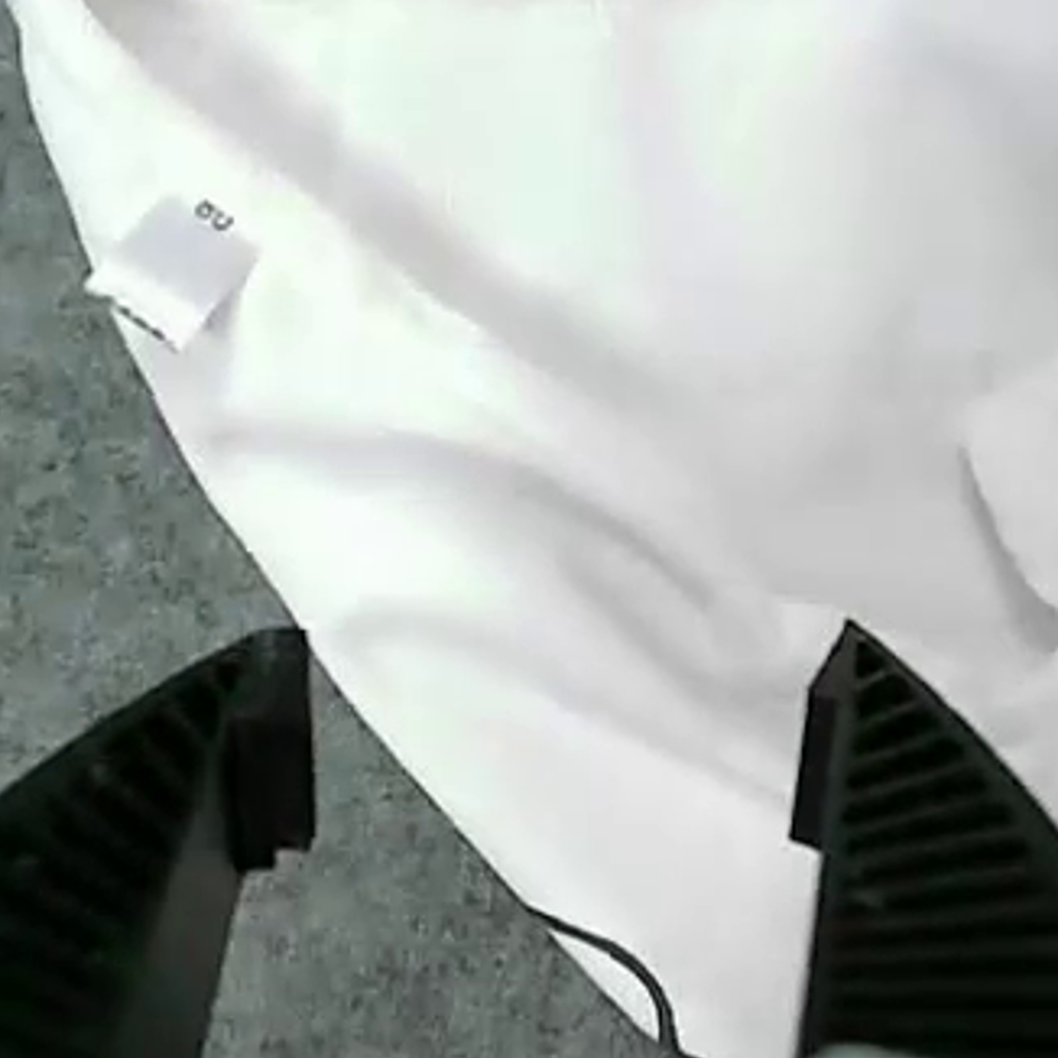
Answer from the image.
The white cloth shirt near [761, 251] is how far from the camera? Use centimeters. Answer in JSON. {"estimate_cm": 18.4}
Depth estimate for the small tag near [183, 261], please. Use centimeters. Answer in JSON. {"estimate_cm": 18.6}
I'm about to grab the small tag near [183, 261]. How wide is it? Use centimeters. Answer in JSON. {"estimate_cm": 1.8}
